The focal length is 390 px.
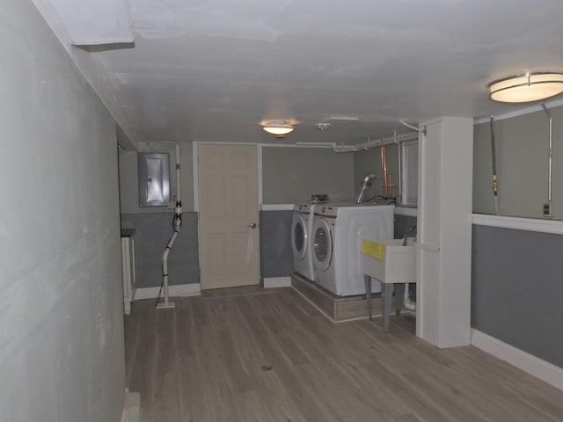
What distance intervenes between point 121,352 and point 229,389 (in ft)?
2.65

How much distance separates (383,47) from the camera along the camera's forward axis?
1.70 metres

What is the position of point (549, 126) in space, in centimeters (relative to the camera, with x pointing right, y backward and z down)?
(198, -286, -63)

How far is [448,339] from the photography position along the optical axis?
3.37m

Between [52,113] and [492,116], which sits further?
[492,116]

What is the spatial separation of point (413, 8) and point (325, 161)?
14.2 ft

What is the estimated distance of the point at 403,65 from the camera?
6.36 feet

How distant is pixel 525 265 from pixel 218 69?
265cm

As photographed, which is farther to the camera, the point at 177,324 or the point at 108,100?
the point at 177,324

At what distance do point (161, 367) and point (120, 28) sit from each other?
2.66m

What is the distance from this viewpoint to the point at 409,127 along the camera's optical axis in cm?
350

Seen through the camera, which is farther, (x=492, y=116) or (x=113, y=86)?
(x=492, y=116)

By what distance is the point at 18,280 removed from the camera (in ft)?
2.62

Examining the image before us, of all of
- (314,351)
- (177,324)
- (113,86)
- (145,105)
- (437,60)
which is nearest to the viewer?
(437,60)

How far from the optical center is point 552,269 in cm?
275

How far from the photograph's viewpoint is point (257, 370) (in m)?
3.01

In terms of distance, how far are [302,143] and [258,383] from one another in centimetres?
332

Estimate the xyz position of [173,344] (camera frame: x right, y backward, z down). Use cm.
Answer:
(-98, -354, 122)

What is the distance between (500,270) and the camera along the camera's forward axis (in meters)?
3.16

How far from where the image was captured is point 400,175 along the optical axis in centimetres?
461

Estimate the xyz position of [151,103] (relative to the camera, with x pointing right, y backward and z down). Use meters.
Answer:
(-0.91, -2.72, -0.76)

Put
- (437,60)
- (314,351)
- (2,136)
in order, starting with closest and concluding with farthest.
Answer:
(2,136)
(437,60)
(314,351)

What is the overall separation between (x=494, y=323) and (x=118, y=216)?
3.05 meters
